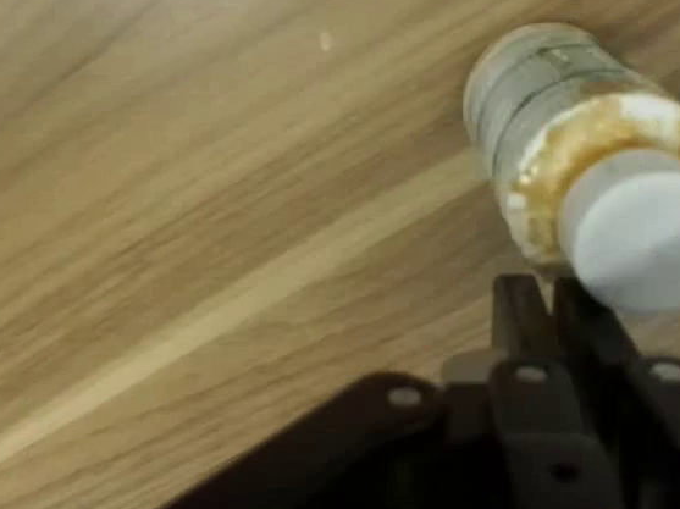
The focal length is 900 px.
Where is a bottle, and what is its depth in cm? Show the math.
Pixel: (604, 164)
Opposite edges: (530, 260), (658, 85)
Size in pixels = √((658 - 530)² + (260 - 85)²) = 217 px
Physical size ≈ 3.9 cm
Depth = focal length · physical size / size in pixels = 900 · 3.9 / 217 = 16.2 cm
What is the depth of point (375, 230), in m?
0.257
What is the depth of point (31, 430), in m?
0.293
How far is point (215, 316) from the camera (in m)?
0.271
